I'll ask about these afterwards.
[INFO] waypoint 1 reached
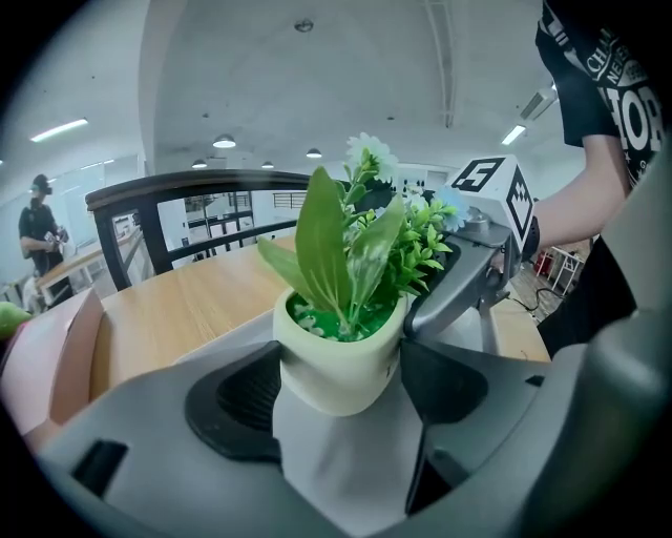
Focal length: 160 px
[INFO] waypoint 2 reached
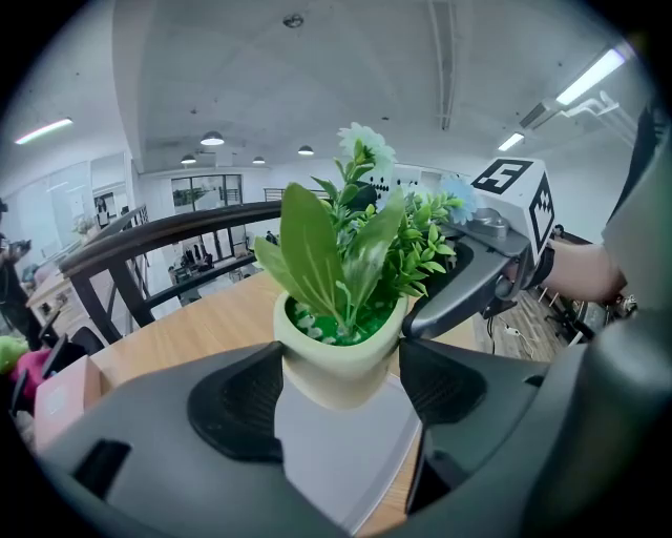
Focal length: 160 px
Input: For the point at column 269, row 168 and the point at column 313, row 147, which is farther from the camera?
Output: The point at column 269, row 168
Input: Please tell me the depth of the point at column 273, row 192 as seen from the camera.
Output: 6.62 m
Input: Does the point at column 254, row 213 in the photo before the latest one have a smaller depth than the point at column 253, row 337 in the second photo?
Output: No
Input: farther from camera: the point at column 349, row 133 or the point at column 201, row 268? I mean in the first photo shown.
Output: The point at column 349, row 133
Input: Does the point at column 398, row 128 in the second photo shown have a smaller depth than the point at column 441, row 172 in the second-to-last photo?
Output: Yes
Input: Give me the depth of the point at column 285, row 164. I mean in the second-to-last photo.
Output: 6.08 m
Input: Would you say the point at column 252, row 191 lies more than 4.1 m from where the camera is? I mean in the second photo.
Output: Yes
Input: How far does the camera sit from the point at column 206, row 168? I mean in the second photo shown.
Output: 4.55 m
